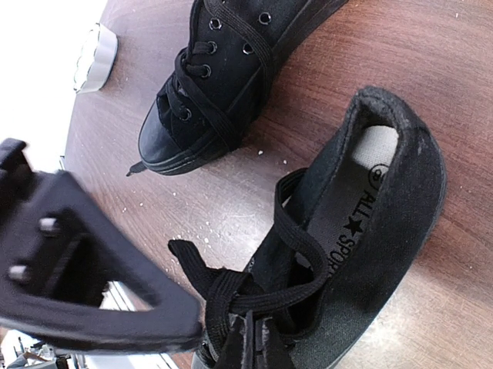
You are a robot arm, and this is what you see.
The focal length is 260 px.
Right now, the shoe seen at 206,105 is 0.128 m from the gripper tips.
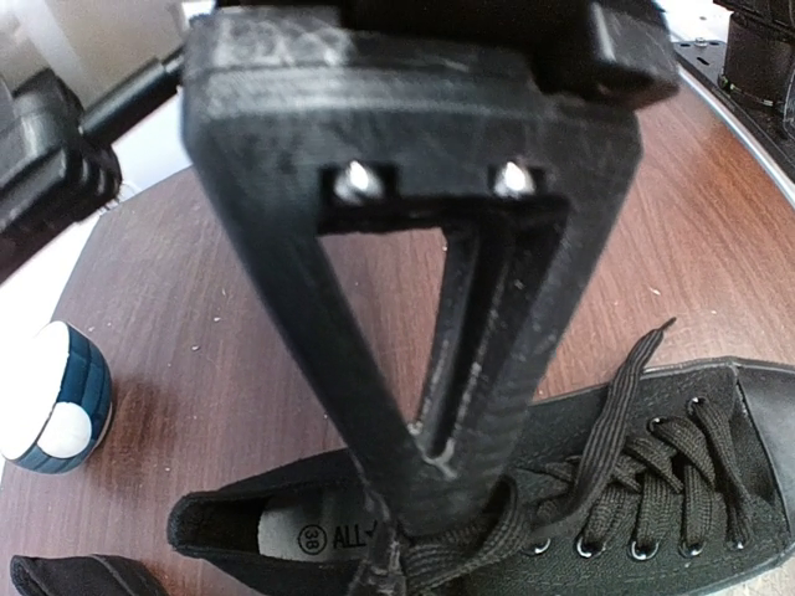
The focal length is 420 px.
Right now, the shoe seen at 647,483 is 0.068 m from the gripper tips.
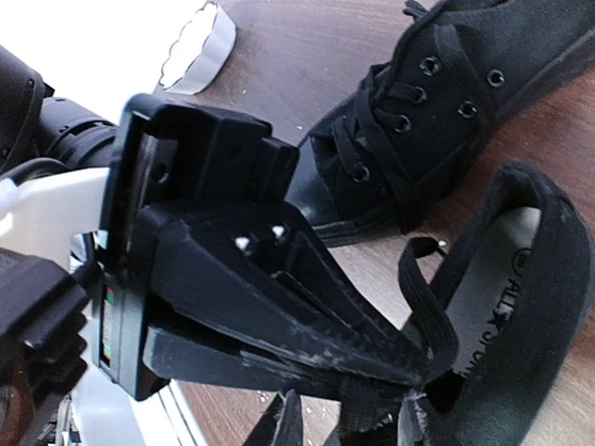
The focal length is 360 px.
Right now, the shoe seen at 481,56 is 0.148 m from the gripper tips.
